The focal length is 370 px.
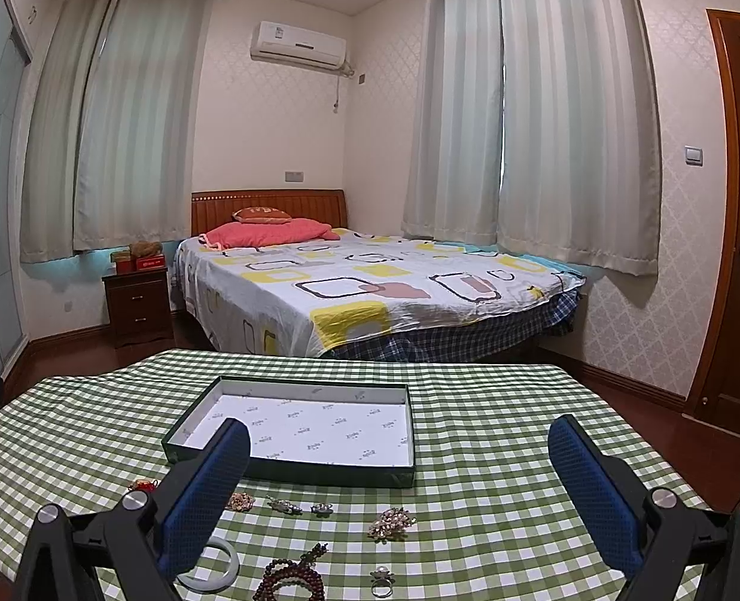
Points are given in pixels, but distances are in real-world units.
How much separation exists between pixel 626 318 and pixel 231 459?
1883mm

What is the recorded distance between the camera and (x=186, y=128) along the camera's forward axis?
2.199 metres

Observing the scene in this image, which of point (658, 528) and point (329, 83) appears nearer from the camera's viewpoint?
point (658, 528)

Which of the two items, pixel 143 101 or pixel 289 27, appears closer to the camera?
pixel 143 101

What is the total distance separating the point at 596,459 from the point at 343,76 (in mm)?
3624

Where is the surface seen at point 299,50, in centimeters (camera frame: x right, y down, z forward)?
(-64.0, -212.2, 255.6)

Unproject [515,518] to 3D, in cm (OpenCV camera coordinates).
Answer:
(15.6, 24.0, 32.8)

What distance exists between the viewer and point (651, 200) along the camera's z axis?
1.261 metres

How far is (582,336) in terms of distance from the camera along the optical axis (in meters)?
1.677

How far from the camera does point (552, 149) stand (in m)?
1.583

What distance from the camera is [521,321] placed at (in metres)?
1.356

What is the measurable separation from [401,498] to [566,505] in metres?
0.199

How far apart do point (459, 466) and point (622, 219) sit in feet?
4.998

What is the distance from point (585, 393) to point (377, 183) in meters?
2.578

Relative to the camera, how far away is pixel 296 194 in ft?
9.731

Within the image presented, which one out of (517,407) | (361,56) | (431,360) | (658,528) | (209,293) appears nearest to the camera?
(658,528)

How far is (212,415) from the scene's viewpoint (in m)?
0.534

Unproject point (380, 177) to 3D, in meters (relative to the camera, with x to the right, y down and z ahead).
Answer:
(0.076, -0.992, 2.846)

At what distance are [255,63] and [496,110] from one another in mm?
1996

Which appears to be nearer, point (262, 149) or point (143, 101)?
point (143, 101)

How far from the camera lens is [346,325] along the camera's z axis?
0.880 metres

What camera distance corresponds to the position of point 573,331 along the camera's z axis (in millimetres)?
1713

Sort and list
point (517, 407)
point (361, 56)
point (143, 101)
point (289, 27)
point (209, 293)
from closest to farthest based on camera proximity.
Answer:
1. point (517, 407)
2. point (209, 293)
3. point (143, 101)
4. point (289, 27)
5. point (361, 56)
